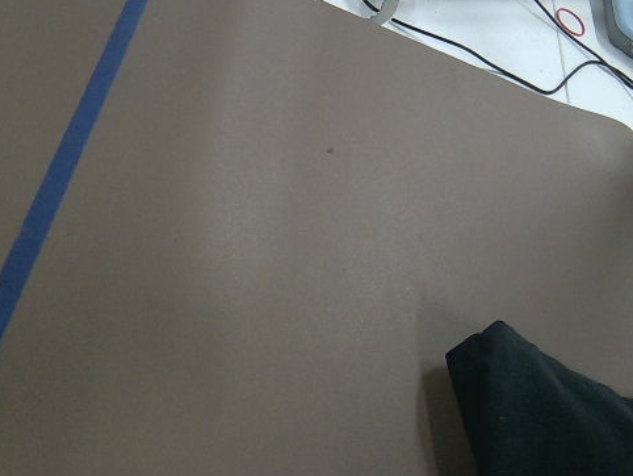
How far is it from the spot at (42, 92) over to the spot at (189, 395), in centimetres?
Approximately 15.4cm.
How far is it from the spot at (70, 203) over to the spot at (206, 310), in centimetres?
Approximately 7.4cm.
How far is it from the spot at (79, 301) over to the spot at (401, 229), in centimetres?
Approximately 16.4cm.
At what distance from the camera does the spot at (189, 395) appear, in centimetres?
Looks like 24.6cm.
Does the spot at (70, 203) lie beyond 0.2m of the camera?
Yes
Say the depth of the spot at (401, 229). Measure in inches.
12.9in from the camera.
